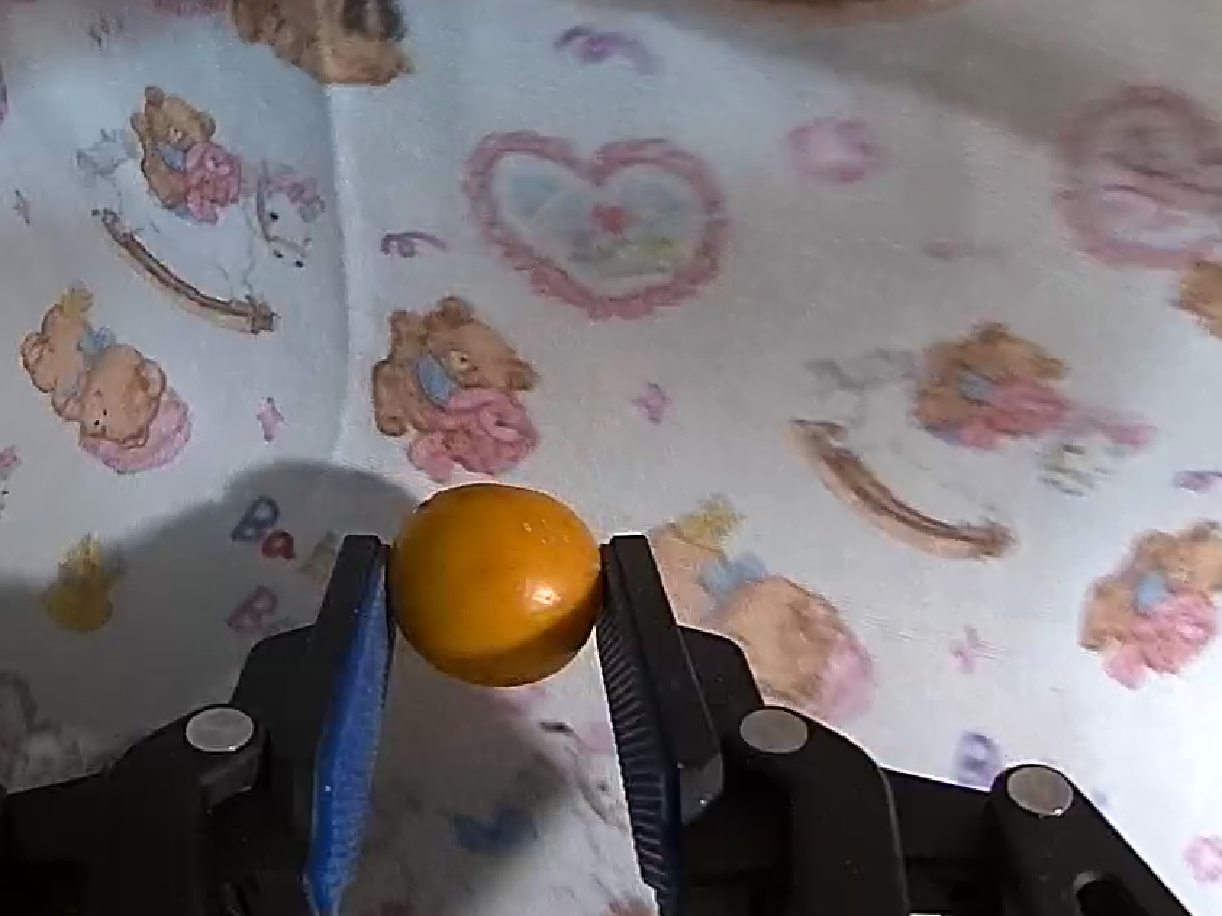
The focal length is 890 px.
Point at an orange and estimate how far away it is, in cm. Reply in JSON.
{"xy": [490, 573], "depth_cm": 11.0}
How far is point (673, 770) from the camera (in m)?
0.07
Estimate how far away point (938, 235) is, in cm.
9.9
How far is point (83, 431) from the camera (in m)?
0.17
